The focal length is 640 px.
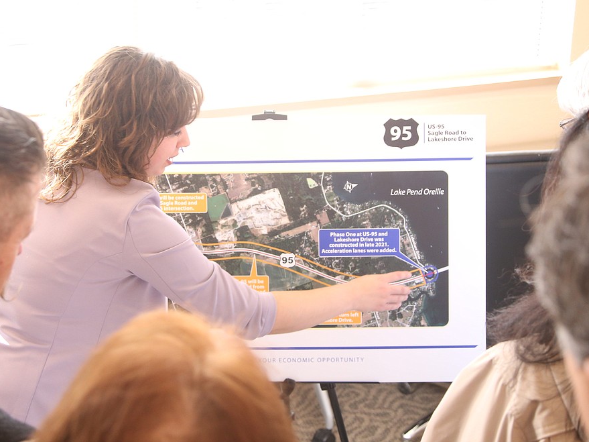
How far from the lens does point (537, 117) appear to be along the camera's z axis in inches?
112

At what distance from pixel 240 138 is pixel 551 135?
1546 mm

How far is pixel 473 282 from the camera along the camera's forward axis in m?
2.05

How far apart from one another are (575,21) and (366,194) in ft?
4.62

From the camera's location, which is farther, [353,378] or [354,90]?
[354,90]

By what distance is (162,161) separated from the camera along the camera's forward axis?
163cm

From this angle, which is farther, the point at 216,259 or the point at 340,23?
the point at 340,23

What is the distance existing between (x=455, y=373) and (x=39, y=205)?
1.36 metres

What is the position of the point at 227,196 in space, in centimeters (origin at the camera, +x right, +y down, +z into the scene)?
(-22, -8, 204)

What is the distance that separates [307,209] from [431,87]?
46.7 inches

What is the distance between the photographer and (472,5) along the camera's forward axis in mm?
3047

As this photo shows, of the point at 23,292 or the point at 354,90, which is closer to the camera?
the point at 23,292

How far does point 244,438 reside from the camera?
55cm

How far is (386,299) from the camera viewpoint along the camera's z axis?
2.00 meters

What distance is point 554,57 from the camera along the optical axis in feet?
9.71

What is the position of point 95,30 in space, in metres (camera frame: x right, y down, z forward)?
(-0.97, -0.93, 3.09)

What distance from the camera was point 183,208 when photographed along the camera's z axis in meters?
2.04

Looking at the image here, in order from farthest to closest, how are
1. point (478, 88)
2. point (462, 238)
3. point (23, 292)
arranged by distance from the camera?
point (478, 88)
point (462, 238)
point (23, 292)

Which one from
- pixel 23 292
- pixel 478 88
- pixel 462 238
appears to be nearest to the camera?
pixel 23 292

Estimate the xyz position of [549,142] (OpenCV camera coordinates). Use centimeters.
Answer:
(114, -35, 286)

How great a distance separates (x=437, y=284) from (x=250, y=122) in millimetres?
796

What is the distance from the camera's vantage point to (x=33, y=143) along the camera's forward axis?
96cm

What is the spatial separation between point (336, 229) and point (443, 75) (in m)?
1.32
